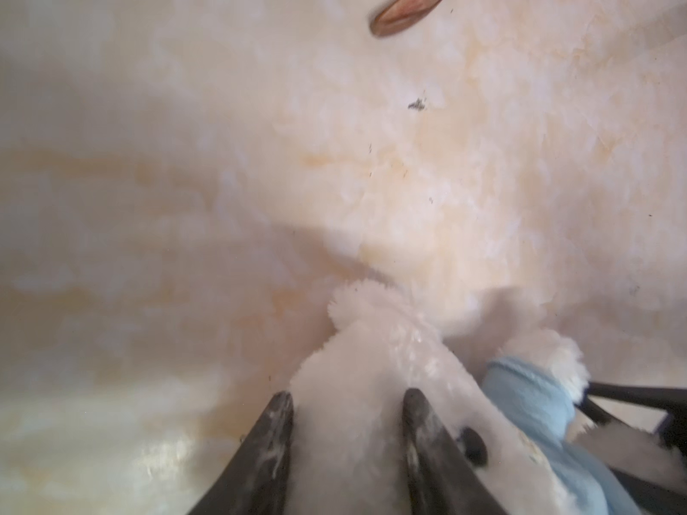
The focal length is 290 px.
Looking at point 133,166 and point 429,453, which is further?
point 133,166

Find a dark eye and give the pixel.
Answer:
[474,445]

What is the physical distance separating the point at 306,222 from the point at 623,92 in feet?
1.30

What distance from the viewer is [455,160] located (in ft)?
0.66

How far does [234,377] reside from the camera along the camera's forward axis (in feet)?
0.46

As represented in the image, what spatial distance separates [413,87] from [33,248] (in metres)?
0.21

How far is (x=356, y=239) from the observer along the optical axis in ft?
0.55

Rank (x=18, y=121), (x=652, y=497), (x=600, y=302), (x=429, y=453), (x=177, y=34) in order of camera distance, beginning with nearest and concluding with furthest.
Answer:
(x=429, y=453) → (x=18, y=121) → (x=177, y=34) → (x=652, y=497) → (x=600, y=302)

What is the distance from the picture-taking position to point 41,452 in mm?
112

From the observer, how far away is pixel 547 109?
0.817ft

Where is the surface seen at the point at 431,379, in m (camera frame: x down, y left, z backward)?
(0.038, -0.030, -0.099)

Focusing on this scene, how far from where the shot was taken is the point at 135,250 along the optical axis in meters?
0.12

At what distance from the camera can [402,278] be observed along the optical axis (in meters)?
0.18

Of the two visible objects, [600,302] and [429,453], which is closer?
[429,453]

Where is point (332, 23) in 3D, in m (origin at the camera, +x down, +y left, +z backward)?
(-0.126, 0.006, -0.160)

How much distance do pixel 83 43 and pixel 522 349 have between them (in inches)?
10.72

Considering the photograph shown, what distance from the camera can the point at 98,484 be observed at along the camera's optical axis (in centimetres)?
12.0

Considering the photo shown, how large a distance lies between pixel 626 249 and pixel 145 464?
0.44 m
